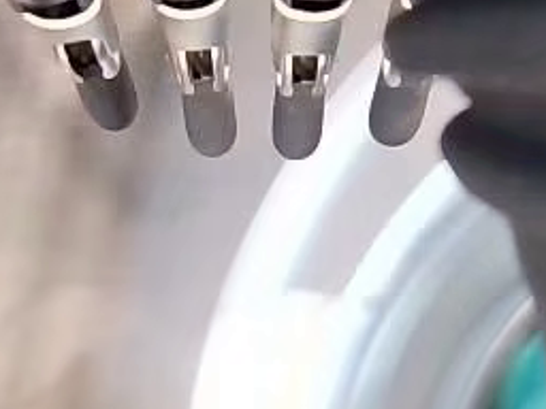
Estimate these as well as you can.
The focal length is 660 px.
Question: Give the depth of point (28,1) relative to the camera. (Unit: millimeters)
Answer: Estimated at 136 millimeters.

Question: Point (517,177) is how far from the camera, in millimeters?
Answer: I'd estimate 72 millimeters.

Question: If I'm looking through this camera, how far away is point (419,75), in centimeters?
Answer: I'd say 8.0 centimeters.

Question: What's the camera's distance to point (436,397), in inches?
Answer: I'd say 11.8 inches.

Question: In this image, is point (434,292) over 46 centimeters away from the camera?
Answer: No

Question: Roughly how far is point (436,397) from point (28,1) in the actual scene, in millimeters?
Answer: Looks like 243 millimeters.

